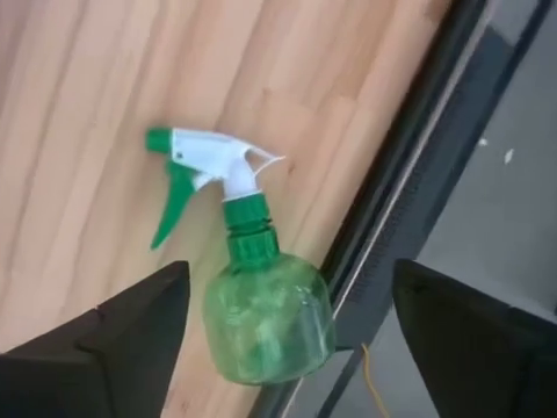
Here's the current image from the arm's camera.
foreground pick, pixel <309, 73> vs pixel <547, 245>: pixel <309, 73>
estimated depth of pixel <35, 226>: 227 mm
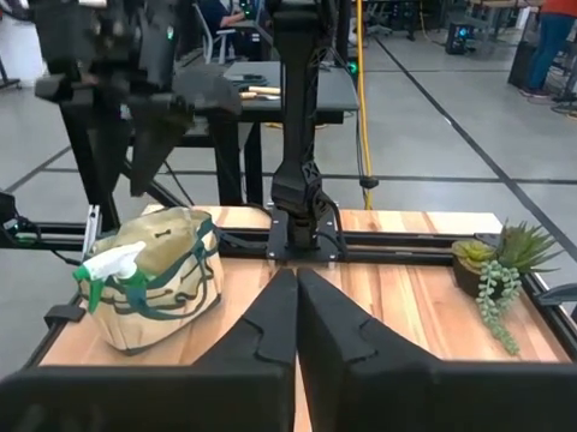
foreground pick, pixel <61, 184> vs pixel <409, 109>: pixel <61, 184>
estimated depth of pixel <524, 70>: 4800 mm
